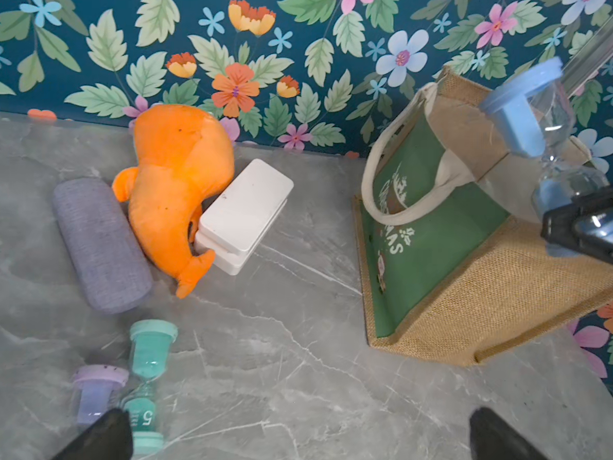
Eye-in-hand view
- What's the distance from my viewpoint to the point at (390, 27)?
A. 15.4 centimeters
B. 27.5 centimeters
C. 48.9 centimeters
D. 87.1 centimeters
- C
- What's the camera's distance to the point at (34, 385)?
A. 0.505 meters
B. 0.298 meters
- B
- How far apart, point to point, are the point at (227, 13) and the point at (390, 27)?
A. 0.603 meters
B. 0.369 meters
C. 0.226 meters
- C
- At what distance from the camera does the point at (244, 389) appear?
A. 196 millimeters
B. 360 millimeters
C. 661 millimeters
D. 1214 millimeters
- B
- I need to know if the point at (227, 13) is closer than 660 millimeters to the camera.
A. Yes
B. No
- A
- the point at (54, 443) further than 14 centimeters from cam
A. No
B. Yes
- B
